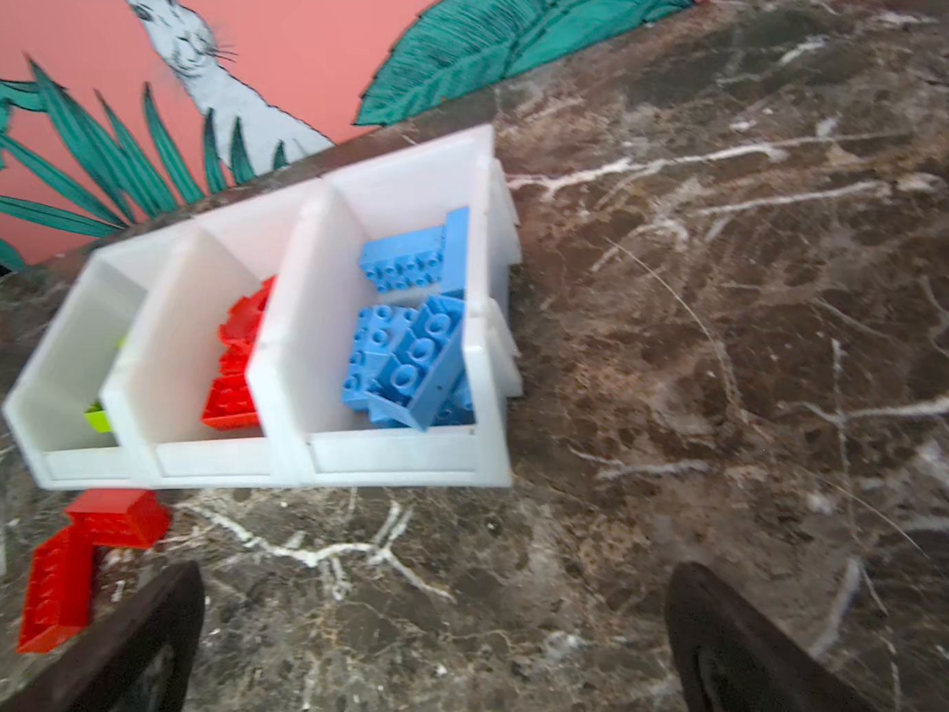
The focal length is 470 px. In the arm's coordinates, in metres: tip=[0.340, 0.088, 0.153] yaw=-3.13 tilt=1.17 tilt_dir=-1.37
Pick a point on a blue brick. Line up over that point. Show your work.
Blue brick: pixel (410, 389)
Where the gripper would land: (559, 649)
Gap right in the picture ≈ -0.044 m
Gap up in the picture ≈ 0.097 m
Picture right, in the arm's axes = (cos(yaw), sin(yaw)) = (cos(-3.13), sin(-3.13)) = (-1.000, -0.012)
Picture up, in the arm's axes = (-sin(yaw), cos(yaw)) = (0.012, -1.000)
Move = gap right × picture right + gap up × picture up = -0.044 × (-1.000, -0.012) + 0.097 × (0.012, -1.000) = (0.045, -0.096) m
Goal = tip + move = (0.340, 0.088) + (0.045, -0.096) = (0.385, -0.008) m
Distance to move = √(0.045² + (-0.096)²) = 0.106 m
Lined up before moving (within 0.02 m)? 0.106 ≥ 0.02, so no
